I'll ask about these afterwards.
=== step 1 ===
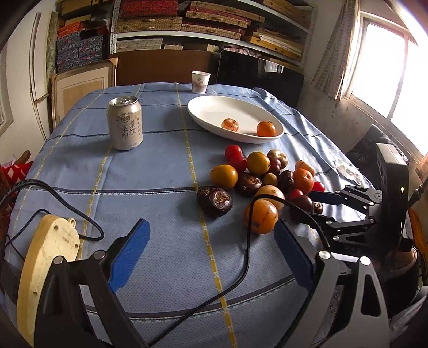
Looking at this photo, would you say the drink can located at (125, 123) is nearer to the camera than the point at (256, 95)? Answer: yes
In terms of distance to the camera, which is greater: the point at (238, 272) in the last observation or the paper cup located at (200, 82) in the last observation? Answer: the paper cup located at (200, 82) in the last observation
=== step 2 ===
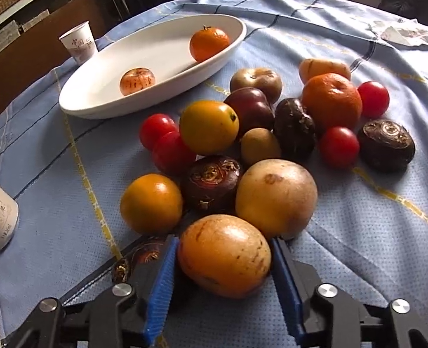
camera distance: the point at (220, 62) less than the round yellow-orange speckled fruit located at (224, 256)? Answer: no
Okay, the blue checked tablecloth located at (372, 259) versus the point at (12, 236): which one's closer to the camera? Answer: the blue checked tablecloth located at (372, 259)
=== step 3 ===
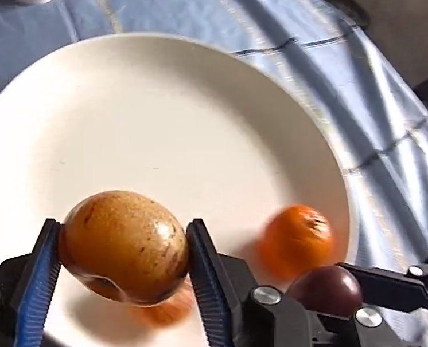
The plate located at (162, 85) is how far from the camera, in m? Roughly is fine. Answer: 0.28 m
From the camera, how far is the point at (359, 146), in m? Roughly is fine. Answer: 0.33 m
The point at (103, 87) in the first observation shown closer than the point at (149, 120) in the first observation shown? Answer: no
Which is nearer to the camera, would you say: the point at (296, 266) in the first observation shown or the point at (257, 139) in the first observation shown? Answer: the point at (296, 266) in the first observation shown
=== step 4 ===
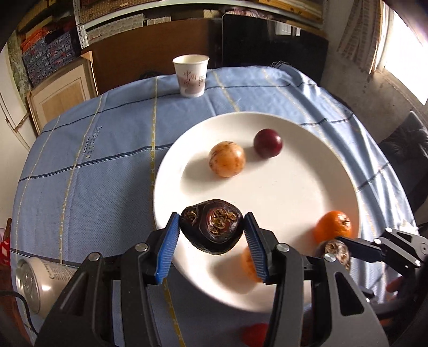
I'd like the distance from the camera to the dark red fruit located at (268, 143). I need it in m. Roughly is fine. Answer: 0.20 m
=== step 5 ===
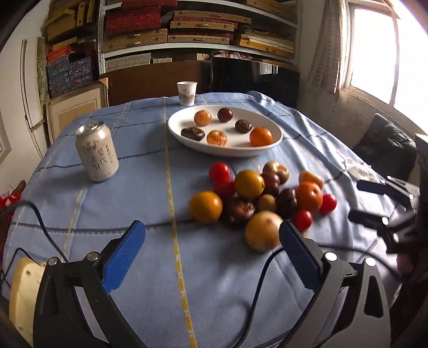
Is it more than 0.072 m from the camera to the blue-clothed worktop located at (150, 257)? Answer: yes
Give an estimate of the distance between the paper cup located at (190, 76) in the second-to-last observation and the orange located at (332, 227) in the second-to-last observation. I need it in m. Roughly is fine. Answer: 0.33 m
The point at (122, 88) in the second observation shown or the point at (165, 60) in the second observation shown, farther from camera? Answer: the point at (165, 60) in the second observation shown
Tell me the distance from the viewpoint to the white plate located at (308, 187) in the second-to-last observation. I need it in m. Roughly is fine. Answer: 0.20 m
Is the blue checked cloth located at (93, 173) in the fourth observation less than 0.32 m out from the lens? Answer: yes
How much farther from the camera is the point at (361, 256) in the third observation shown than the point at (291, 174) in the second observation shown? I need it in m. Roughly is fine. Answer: 0.14 m
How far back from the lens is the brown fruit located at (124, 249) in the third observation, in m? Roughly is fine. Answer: 0.10 m
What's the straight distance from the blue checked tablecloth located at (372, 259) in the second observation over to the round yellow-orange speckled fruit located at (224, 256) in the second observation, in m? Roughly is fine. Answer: 0.08 m
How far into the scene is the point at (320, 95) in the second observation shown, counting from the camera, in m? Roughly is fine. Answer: 0.16 m
